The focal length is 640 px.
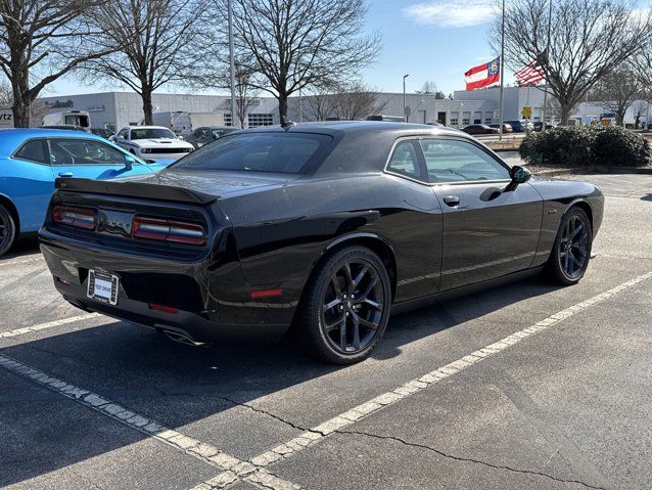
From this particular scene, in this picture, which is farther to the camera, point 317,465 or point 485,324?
point 485,324

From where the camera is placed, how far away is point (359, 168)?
416cm

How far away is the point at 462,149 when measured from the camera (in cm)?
495

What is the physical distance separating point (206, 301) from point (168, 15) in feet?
85.1

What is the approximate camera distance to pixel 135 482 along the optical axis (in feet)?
8.81

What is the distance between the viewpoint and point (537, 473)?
2.77 meters

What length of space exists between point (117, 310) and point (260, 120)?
218 feet

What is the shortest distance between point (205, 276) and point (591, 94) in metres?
73.3

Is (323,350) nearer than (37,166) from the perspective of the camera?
Yes

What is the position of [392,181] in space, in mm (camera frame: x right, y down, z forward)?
(442, -418, 4235)

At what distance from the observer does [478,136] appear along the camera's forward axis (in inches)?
2269

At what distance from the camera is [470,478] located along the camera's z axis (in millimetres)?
2722

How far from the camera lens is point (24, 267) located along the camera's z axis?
705 centimetres

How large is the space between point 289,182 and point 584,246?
3576 mm

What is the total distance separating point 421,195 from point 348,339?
3.58 ft

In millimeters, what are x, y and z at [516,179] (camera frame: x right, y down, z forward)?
(1517, -521, 5110)

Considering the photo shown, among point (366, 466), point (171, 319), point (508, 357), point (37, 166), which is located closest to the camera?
point (366, 466)

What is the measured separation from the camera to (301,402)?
3.48 metres

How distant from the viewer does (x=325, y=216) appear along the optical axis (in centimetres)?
369

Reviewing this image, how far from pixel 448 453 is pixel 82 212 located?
8.36ft

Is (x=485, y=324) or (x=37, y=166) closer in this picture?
(x=485, y=324)

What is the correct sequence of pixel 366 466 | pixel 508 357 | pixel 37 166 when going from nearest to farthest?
pixel 366 466
pixel 508 357
pixel 37 166

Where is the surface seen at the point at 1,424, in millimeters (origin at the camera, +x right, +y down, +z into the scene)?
(-1625, 896, 3214)
